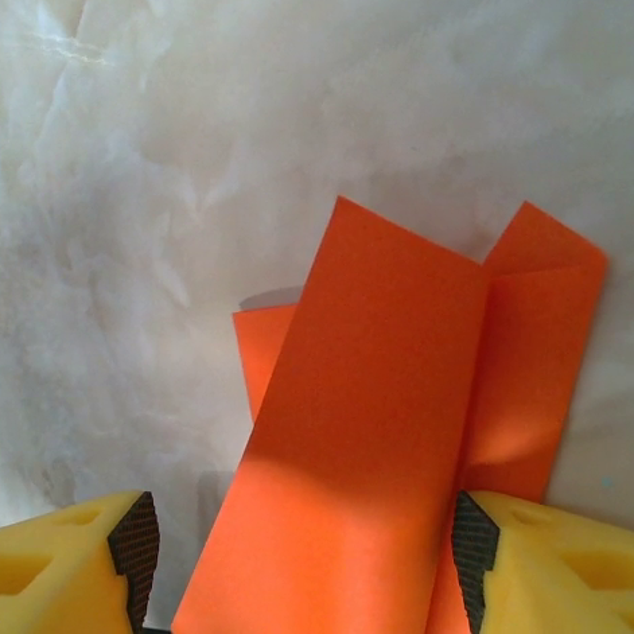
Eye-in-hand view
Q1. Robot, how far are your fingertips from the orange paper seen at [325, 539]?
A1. I estimate 0.5 cm.

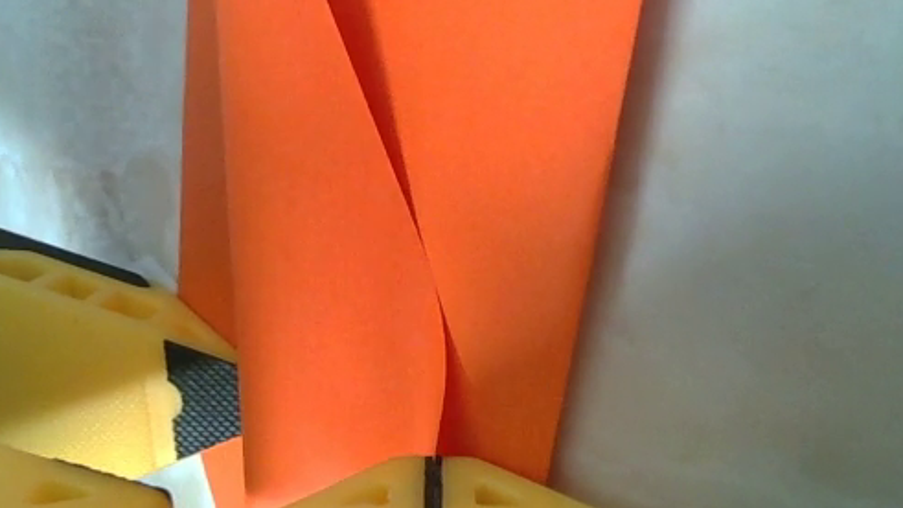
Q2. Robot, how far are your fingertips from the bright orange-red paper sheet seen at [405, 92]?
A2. I estimate 5.2 cm.

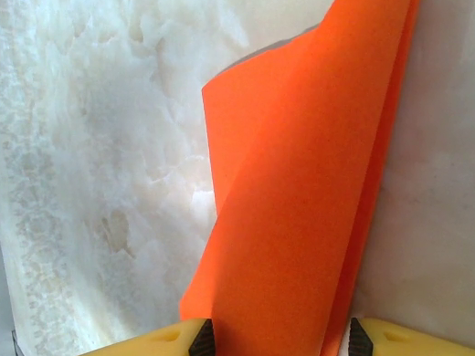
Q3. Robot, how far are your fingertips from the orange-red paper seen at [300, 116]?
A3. I estimate 5.6 cm.

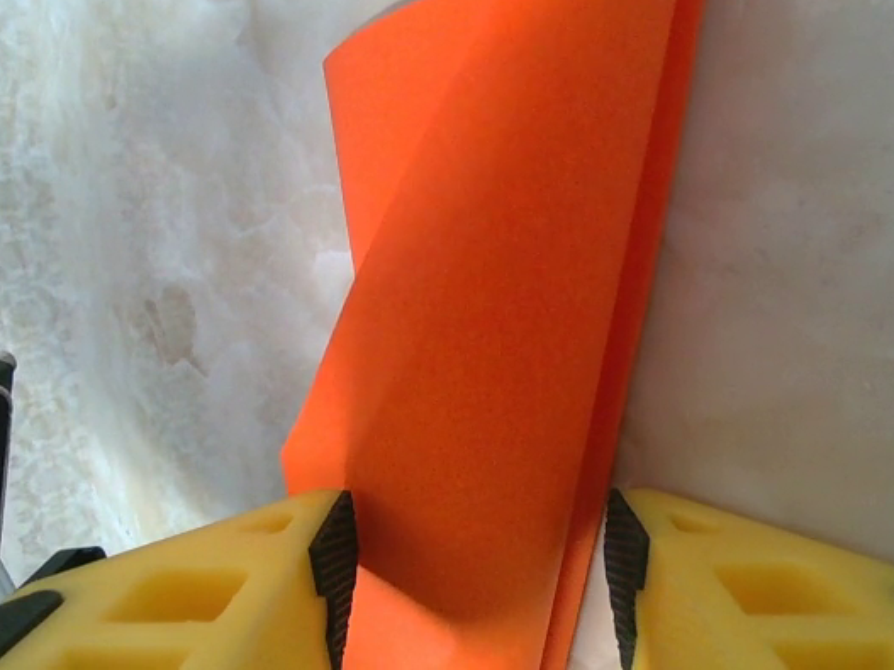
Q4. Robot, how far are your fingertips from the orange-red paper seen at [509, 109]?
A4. I estimate 5.7 cm.

